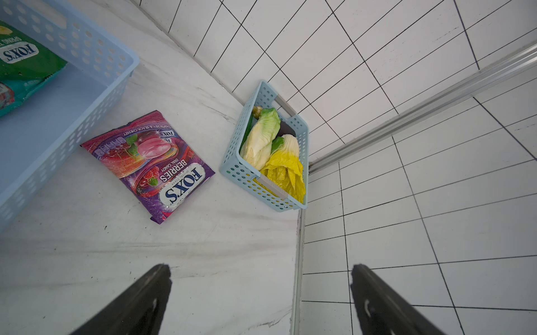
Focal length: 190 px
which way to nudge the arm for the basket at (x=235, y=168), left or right Left.
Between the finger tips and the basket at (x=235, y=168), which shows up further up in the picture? The basket at (x=235, y=168).
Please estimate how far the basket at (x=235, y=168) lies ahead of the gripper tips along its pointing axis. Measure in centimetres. Roughly 27.6 centimetres.
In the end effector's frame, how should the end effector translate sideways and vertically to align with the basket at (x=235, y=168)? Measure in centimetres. Left by 5.3 centimetres / down by 8.3 centimetres.
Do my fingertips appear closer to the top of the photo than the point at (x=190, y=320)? Yes.
